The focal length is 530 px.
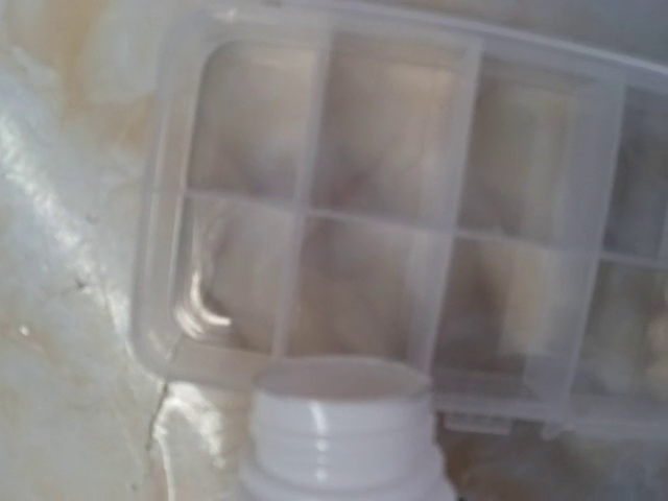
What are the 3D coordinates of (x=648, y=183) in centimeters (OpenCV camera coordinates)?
(6.7, -1.4, 10.1)

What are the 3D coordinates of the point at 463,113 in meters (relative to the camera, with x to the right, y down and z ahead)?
(0.026, -0.026, 0.098)

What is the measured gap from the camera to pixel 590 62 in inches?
3.88

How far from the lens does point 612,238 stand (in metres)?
0.102

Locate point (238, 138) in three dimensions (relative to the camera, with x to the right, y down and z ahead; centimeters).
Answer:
(-1.8, -2.2, 10.2)

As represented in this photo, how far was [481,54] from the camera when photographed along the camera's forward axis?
0.099 m

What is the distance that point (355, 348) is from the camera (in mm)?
106

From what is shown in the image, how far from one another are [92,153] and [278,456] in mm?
73

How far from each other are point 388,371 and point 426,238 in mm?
35

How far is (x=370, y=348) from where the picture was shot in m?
0.106

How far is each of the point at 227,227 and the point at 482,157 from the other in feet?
0.171

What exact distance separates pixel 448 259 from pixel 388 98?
0.108ft

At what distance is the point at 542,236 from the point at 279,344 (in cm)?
5.7

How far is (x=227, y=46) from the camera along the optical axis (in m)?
0.100

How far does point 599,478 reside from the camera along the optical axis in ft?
0.354

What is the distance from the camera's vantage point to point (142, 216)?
0.341ft

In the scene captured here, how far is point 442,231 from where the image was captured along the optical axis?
0.102 metres
